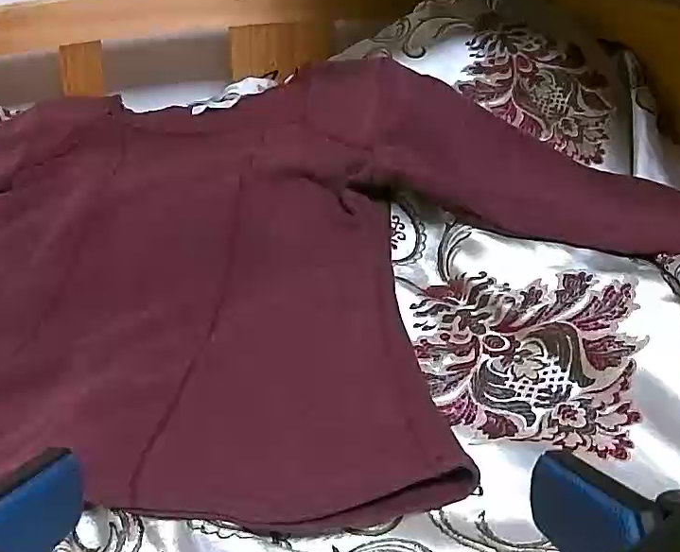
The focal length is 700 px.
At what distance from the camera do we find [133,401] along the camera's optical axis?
38.0 cm

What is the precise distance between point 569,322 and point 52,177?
0.454m

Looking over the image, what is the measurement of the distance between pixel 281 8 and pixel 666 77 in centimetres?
41.6

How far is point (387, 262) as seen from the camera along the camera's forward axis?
19.63 inches

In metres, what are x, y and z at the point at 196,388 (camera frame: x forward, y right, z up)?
(0.391, -0.081, -0.064)

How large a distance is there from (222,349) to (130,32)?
448 mm

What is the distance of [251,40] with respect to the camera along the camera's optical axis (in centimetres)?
74.8

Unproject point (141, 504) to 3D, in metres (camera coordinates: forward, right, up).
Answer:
(0.298, -0.089, -0.103)

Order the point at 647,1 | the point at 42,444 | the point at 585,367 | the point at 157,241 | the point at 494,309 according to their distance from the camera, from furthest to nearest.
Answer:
the point at 647,1 > the point at 157,241 > the point at 494,309 > the point at 585,367 > the point at 42,444

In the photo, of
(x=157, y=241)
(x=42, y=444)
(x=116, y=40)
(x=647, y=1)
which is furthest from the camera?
(x=116, y=40)

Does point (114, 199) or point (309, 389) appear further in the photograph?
point (114, 199)

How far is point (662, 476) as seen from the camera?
312mm

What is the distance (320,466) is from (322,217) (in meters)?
0.236

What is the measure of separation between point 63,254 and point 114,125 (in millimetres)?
194

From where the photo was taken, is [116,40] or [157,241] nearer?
[157,241]

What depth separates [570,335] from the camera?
396 millimetres

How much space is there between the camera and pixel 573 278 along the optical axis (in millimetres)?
432

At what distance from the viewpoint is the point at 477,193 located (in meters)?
0.512

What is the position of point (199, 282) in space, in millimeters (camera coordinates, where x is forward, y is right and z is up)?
(490, -99, -4)

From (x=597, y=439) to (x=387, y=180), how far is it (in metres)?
0.279

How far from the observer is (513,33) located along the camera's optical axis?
634 millimetres

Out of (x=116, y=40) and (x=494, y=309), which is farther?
(x=116, y=40)

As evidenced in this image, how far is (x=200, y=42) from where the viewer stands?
75.0 centimetres
